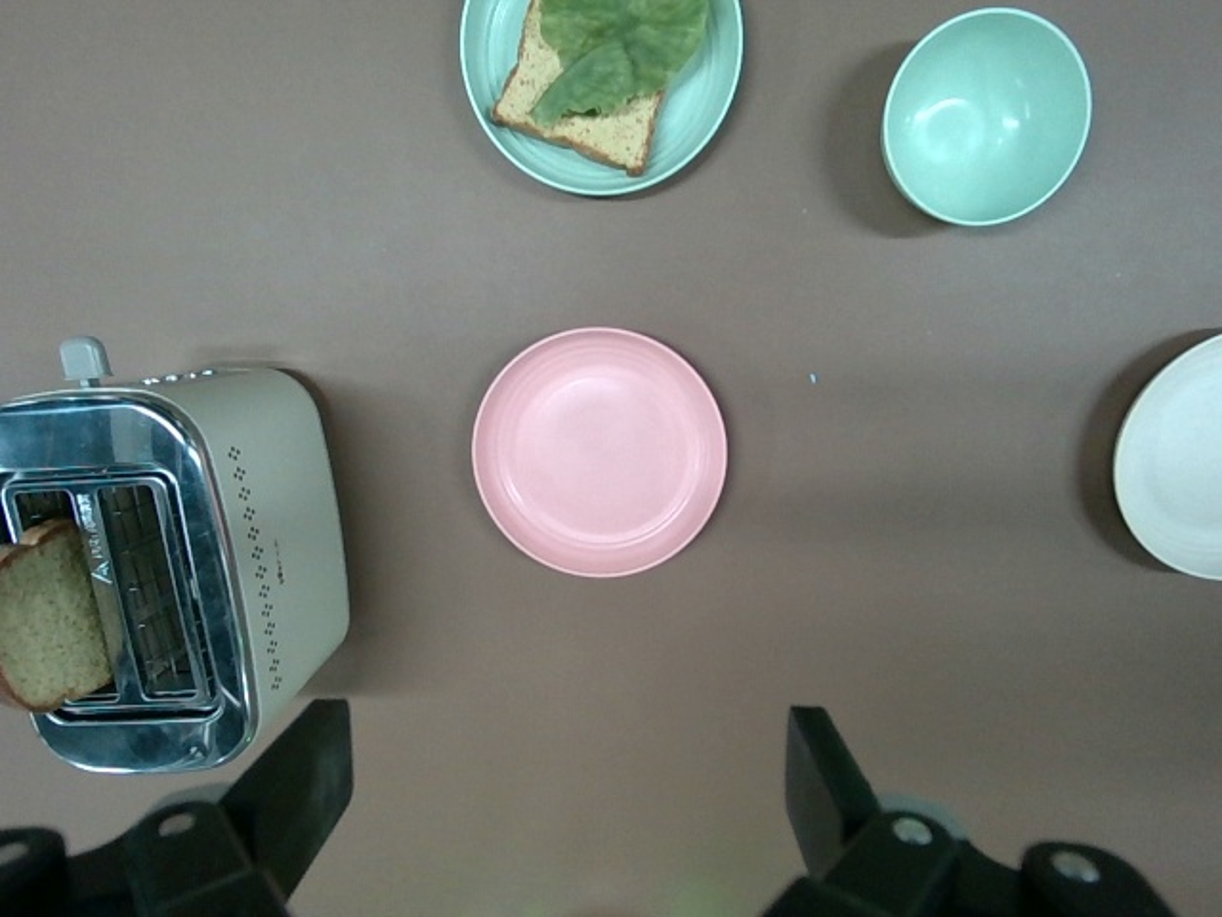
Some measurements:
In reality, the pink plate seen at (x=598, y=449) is 20.3cm wide.
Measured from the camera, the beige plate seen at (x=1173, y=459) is 55.7cm away.
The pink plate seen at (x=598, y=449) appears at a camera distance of 59.8cm.
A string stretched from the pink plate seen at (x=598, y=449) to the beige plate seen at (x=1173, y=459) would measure 44.0cm.
